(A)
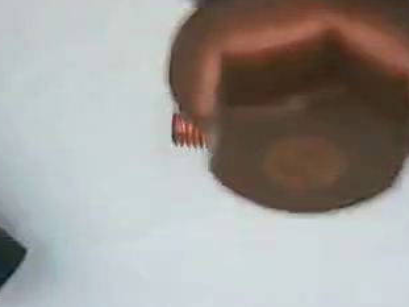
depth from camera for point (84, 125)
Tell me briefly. Roughly 0.30 m.
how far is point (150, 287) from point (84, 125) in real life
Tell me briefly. That's roughly 0.09 m.
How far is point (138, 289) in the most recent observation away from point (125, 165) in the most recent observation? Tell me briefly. Roughly 0.06 m.
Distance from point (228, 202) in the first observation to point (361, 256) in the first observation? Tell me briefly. Around 0.07 m.
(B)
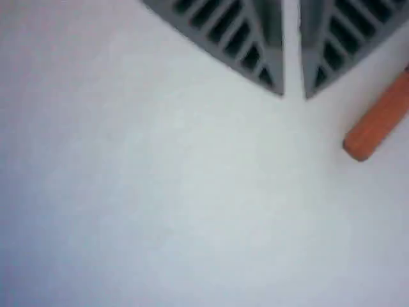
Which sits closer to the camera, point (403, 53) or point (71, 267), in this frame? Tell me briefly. Point (71, 267) sits closer.
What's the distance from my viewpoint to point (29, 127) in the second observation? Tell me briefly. Roughly 0.20 m from the viewpoint.
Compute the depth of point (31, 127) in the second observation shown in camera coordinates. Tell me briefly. Maybe 0.20 m.
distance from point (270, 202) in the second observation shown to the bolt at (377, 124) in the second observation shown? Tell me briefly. Looks like 0.07 m.
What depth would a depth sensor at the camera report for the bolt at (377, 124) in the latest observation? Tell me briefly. 0.15 m from the camera.
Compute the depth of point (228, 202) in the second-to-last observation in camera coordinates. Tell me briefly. Somewhere near 0.29 m.
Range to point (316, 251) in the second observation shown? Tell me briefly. Roughly 0.15 m from the viewpoint.
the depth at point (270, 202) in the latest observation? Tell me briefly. It's roughly 0.16 m from the lens.
